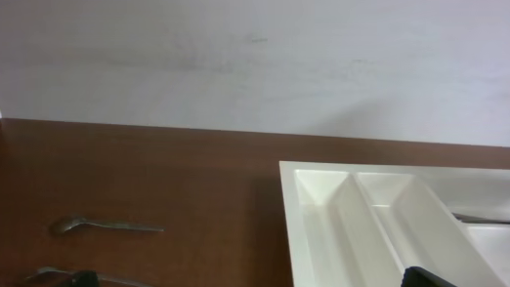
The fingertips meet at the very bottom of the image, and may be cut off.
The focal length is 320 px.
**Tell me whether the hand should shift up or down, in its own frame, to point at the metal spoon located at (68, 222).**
For pointing at the metal spoon located at (68, 222), the required vertical shift in the gripper's frame is down.

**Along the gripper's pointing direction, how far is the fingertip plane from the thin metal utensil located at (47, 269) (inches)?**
The approach depth from the fingertips to the thin metal utensil located at (47, 269) is about 6.5 in.

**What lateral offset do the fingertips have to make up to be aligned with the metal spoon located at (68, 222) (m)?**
In the left-right direction, the metal spoon located at (68, 222) is displaced from the claw by 0.218 m to the left.

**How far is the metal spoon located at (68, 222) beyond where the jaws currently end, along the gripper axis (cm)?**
Depth-wise, along the approach, the metal spoon located at (68, 222) lies in front of the fingers by 23.8 cm.

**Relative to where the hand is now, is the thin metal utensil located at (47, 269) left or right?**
The thin metal utensil located at (47, 269) is positioned to the gripper's left.

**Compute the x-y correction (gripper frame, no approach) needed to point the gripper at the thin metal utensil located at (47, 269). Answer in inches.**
Aligning the claw with the thin metal utensil located at (47, 269) in gripper coordinates takes 8.0 in to the left and 5.9 in down.

